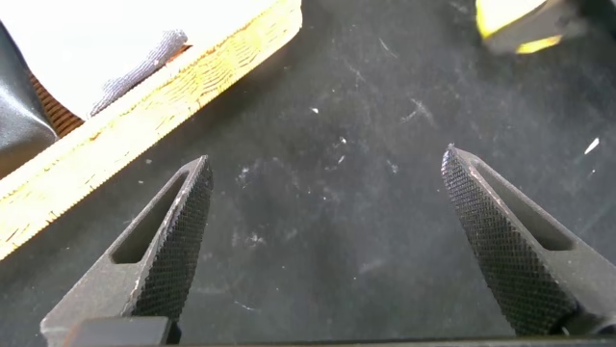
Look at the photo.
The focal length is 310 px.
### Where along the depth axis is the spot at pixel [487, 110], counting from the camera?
28.6 centimetres

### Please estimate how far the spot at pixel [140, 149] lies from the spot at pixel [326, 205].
15.5 centimetres

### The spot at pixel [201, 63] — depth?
21.8 centimetres

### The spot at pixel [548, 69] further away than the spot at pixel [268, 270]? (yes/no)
yes

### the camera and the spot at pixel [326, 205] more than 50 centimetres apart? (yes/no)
no

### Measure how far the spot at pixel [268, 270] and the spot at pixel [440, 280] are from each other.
13.8 centimetres

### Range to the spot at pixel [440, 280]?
24.8 centimetres

